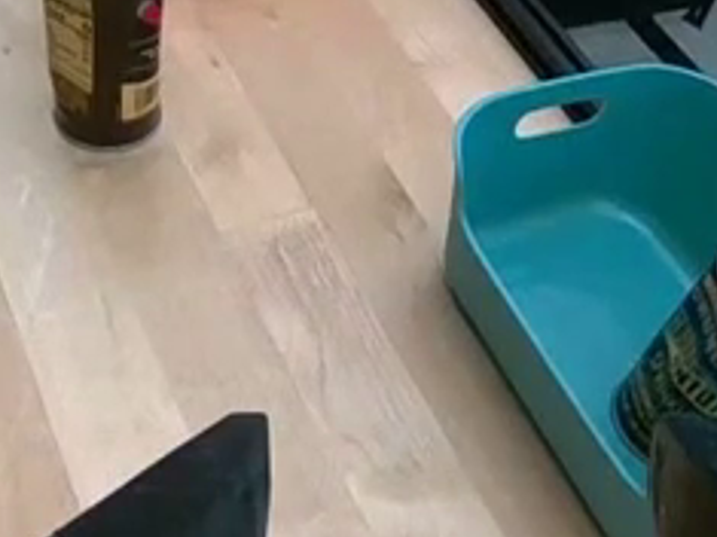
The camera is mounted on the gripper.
Prompt: The surface at x=489, y=495 is it farther from camera than the surface at x=263, y=108?
(a) Yes
(b) No
Response: b

Prompt: What's the distance to the surface at x=181, y=324 from the camera position?
(a) 40.5 cm
(b) 21.2 cm
(c) 77.3 cm
(d) 147.8 cm
Response: a

Prompt: What distance separates the surface at x=32, y=166 from the camera?
(a) 63.0 cm
(b) 89.9 cm
(c) 44.2 cm
Response: c

Prompt: Compare the surface at x=358, y=41 with the surface at x=7, y=523: which one is closer to the camera?
(a) the surface at x=7, y=523
(b) the surface at x=358, y=41
Response: a

Prompt: I need to know: is the surface at x=468, y=312 over 30 cm from the camera?
(a) Yes
(b) No
Response: a

Prompt: how far is it the surface at x=358, y=41 to the surface at x=489, y=495
(a) 12.8 cm
(b) 26.7 cm
Response: b

